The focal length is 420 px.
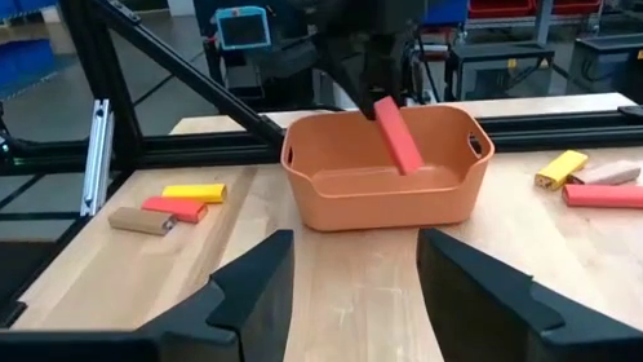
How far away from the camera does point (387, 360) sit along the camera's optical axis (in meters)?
0.299

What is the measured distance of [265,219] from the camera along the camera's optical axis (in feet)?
1.511

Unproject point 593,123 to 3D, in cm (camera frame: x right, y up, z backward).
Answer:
(35.8, 7.6, -54.7)

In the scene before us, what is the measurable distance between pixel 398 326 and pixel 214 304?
28.3 centimetres

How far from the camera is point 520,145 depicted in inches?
20.86

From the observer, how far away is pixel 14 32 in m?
4.120

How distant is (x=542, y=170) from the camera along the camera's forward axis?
1.520 ft

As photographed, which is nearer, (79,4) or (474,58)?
(79,4)

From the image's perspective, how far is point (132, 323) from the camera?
1.147ft

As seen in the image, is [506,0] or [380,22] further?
[506,0]

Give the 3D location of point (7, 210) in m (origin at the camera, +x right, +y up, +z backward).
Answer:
(-1.672, -0.154, -2.196)

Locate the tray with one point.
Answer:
(382,190)

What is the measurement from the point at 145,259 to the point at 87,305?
0.220 ft

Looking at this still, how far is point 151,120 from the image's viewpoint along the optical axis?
9.827 feet

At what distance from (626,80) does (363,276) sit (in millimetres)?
2189

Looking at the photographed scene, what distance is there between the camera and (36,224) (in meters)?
2.033

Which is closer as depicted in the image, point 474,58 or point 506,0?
point 474,58

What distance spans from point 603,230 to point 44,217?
2366 millimetres
